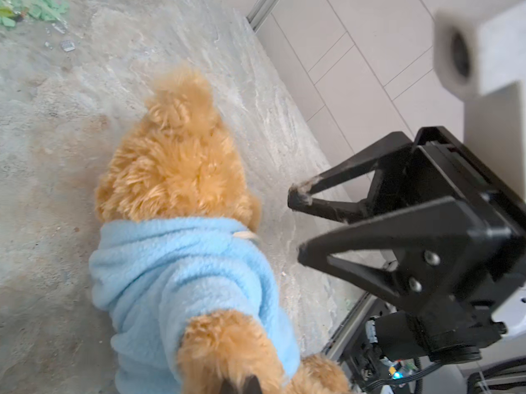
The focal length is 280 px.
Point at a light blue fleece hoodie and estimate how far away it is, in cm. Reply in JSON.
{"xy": [171, 270], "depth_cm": 13.6}
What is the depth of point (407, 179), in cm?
18.3
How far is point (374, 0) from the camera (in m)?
0.632
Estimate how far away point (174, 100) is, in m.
0.149
